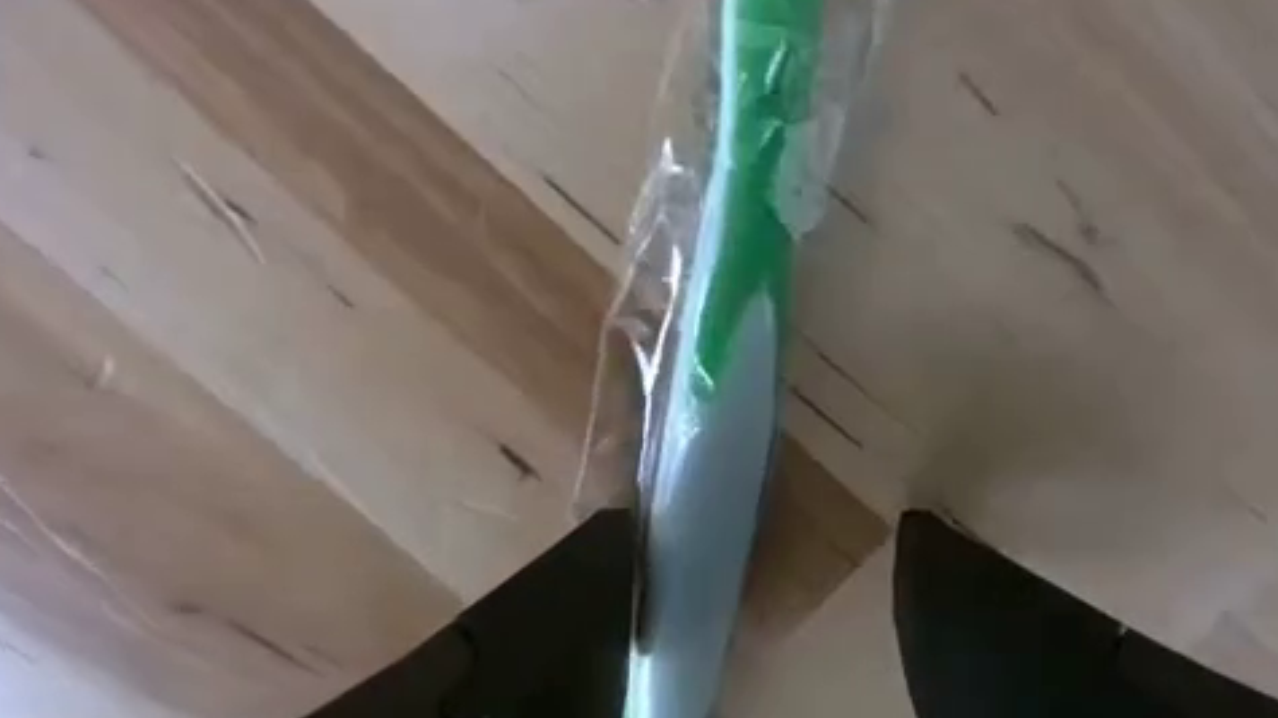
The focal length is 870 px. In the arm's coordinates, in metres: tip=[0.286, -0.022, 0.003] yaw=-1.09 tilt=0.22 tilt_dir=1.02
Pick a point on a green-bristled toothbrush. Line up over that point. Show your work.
Green-bristled toothbrush: at (733, 310)
Where the gripper would land: (781, 559)
Offset right in the picture ≈ -0.006 m
Offset up in the picture ≈ 0.032 m
Picture right, in the arm's axes = (cos(yaw), sin(yaw)) = (cos(-1.09), sin(-1.09)) = (0.462, -0.887)
Picture up, in the arm's axes = (-sin(yaw), cos(yaw)) = (0.887, 0.462)
Move = offset right · picture right + offset up · picture up = -0.006 · (0.462, -0.887) + 0.032 · (0.887, 0.462) = (0.026, 0.020) m
New position = tip + move = (0.286, -0.022) + (0.026, 0.020) = (0.312, -0.002) m
Distance to move = √(0.026² + 0.020²) = 0.033 m
Lined up before moving (within 0.02 m)? 0.033 ≥ 0.02, so no
